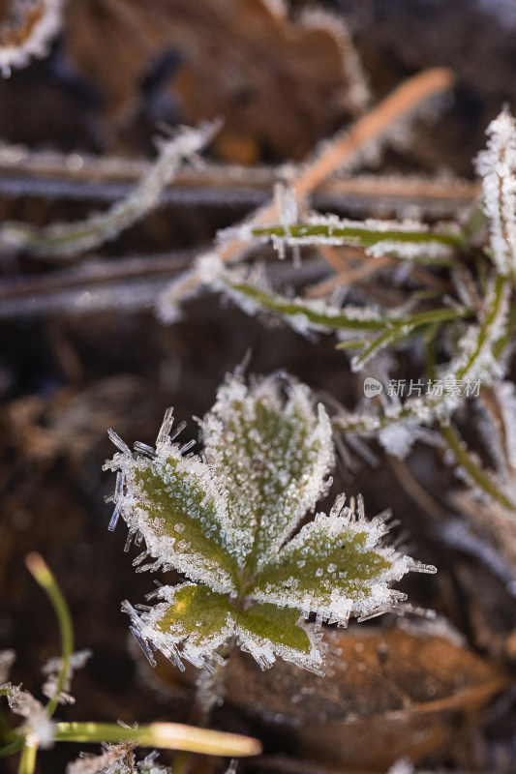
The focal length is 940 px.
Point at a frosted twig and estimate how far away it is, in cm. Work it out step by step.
Position in the image: (320, 172)
Edge pixels: (158, 312), (442, 68)
Apparent size = sqrt((442 - 158)^2 + (312 - 68)^2) = 374 px
Physical size: about 3.9 cm
Depth = focal length * physical size / apparent size = 940 * 3.9 / 374 = 9.8 cm
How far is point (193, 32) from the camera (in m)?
0.105
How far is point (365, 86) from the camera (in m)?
0.108
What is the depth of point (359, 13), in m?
0.111
